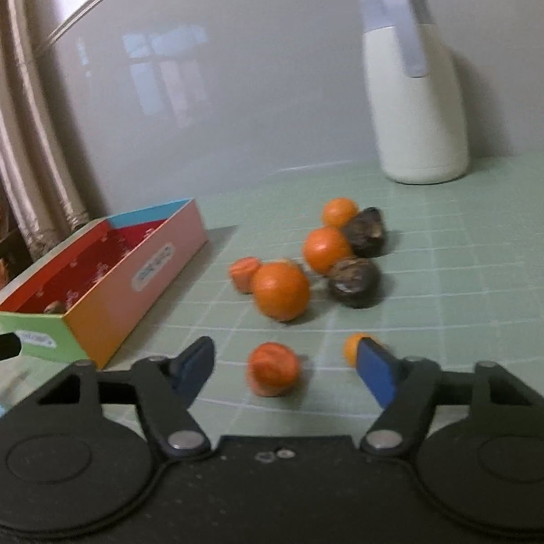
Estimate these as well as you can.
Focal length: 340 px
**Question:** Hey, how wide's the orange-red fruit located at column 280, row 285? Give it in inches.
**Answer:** It measures about 1.6 inches.

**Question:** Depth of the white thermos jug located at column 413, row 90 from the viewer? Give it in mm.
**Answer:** That's 342 millimeters.

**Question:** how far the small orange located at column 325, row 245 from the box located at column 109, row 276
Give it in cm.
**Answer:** Estimated: 18.3 centimeters.

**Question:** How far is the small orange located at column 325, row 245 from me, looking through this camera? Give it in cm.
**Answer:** About 26.0 centimeters from the camera.

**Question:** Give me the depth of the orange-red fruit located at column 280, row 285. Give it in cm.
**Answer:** Roughly 22.3 centimeters from the viewpoint.

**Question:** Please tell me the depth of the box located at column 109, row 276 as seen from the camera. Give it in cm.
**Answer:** About 25.7 centimeters from the camera.

